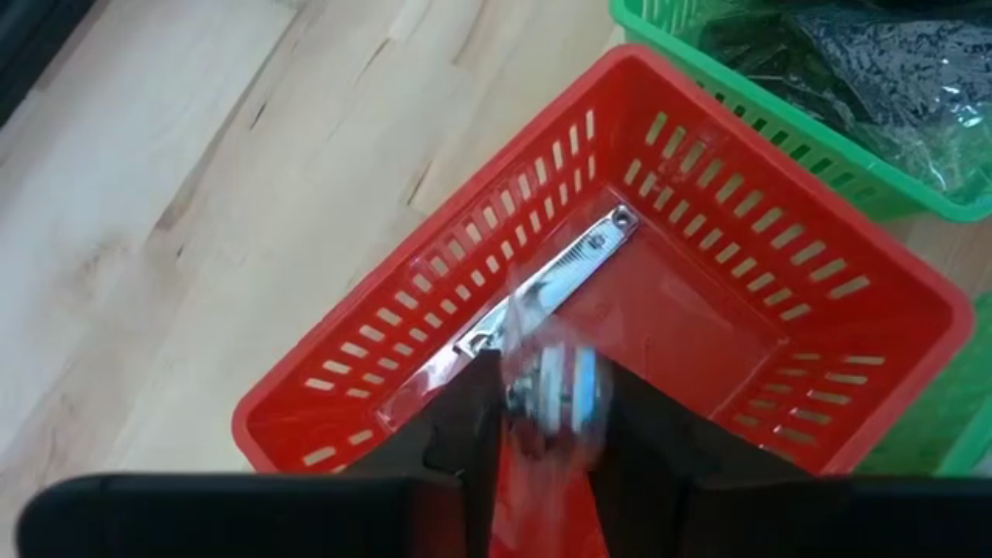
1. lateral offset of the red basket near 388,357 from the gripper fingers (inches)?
1.8 in left
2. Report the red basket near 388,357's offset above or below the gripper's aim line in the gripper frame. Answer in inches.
0.9 in down
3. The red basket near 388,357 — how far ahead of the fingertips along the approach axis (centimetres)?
5.0 cm
